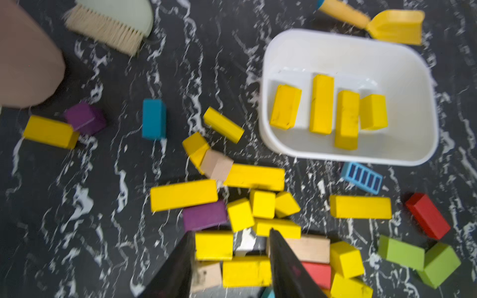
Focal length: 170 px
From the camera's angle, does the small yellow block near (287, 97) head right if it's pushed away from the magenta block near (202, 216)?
yes

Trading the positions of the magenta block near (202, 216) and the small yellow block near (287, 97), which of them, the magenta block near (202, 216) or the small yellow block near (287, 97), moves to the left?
the small yellow block

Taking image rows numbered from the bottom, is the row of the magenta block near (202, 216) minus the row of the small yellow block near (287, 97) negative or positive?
negative

